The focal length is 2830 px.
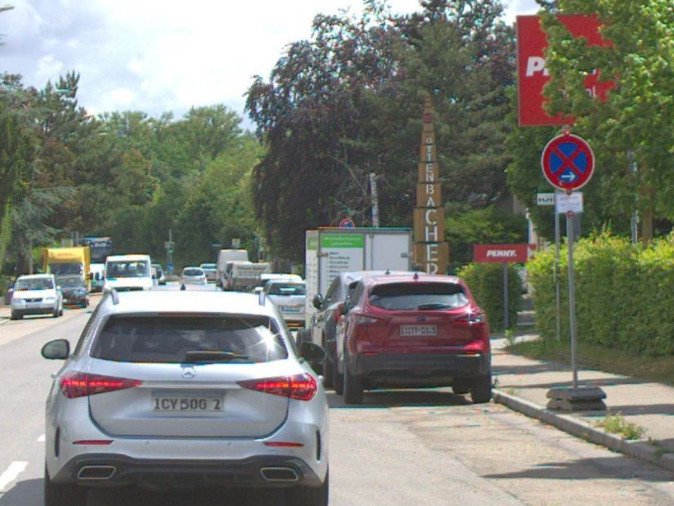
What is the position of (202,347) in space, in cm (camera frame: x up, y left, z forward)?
(-56, 81, 1693)

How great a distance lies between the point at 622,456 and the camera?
981 inches

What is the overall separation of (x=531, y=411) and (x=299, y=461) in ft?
53.7

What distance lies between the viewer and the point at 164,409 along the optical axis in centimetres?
1656

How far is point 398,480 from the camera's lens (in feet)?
71.2

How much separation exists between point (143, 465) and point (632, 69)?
95.9 ft

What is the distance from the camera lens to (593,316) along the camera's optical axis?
162ft

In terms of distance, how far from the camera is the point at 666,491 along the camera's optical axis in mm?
20633

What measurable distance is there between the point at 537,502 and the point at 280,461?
12.1ft

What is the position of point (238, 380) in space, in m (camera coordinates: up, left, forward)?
(-0.76, 0.58, 16.82)

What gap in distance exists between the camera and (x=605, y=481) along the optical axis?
2152 centimetres

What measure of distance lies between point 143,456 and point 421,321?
17870 millimetres

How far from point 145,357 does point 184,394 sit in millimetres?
329

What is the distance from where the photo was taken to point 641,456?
81.6 ft

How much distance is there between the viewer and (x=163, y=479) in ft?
54.8

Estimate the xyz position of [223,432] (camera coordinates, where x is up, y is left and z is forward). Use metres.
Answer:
(-1.06, 0.68, 16.74)

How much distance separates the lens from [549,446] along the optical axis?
2652 cm

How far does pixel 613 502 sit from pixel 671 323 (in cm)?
2245

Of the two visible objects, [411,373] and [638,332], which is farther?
[638,332]
